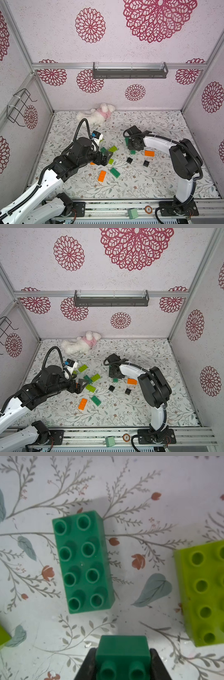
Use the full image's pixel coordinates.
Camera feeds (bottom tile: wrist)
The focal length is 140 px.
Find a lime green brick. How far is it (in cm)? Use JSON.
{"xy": [208, 591], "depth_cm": 9.0}
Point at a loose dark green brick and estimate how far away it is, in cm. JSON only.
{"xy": [82, 562], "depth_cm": 9.8}
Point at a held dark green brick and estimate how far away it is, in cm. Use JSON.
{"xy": [123, 672], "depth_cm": 7.9}
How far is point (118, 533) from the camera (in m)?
0.111
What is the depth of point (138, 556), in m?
0.111
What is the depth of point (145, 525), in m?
0.108
